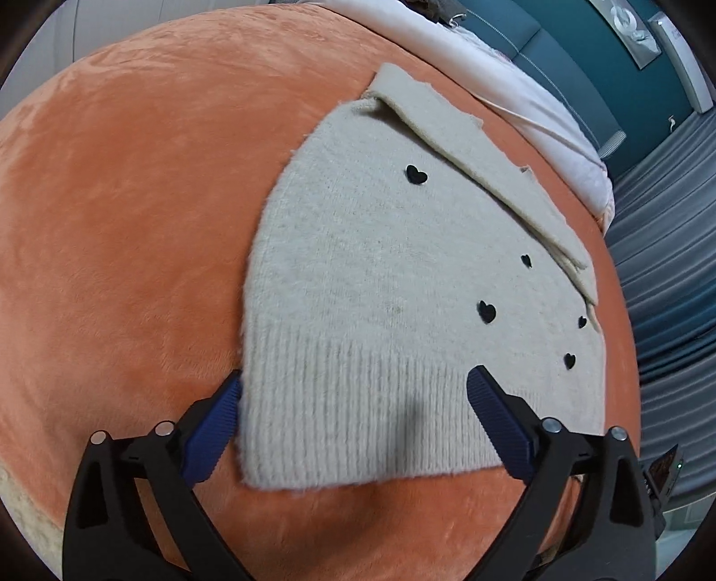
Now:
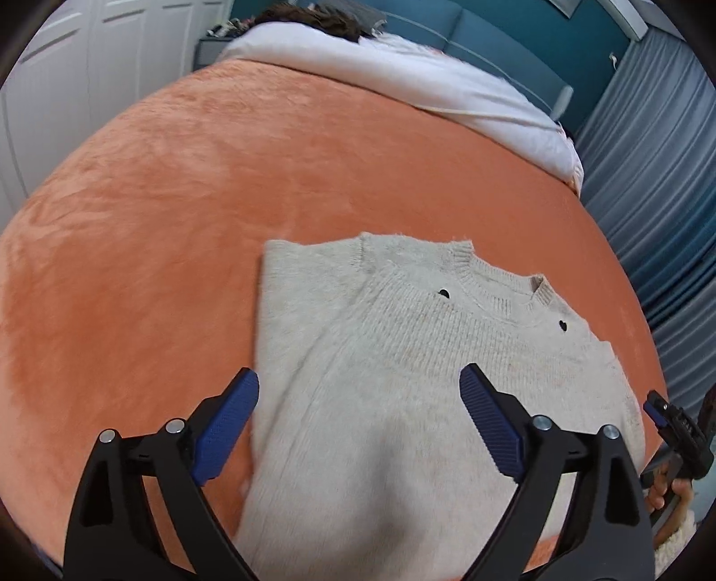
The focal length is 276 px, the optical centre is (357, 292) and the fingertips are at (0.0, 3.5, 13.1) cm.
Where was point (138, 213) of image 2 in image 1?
[205, 70]
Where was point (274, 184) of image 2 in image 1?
[338, 90]
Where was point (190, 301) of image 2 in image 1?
[236, 133]
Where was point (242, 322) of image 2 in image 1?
[278, 164]
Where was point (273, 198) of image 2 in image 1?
[335, 98]
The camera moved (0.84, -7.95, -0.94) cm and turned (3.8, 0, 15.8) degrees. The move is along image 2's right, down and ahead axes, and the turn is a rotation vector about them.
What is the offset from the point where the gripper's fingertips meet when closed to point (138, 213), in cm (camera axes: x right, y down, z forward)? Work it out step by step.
In image 1: (205, 70)
Lens distortion: too large to triangulate
Depth by eye ≈ 18.9 cm
Right of the camera ≈ -20.5 cm
Down from the camera ≈ -7.3 cm
Offset = (right, down, depth) - fingertips = (-20.5, -7.3, 18.9) - (0.0, 3.5, 13.1) = (-20.5, -10.8, 5.8) cm
Would the fingertips close on that exact spot? no
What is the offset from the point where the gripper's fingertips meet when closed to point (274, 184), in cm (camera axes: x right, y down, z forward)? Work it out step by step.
In image 1: (338, 90)
Lens distortion: too large to triangulate
Depth by eye ≈ 27.1 cm
Right of the camera ≈ -9.0 cm
Down from the camera ≈ -11.6 cm
Offset = (right, down, depth) - fingertips = (-9.0, -11.6, 27.1) - (0.0, 3.5, 13.1) = (-9.0, -15.1, 14.0) cm
Would the fingertips close on that exact spot? no
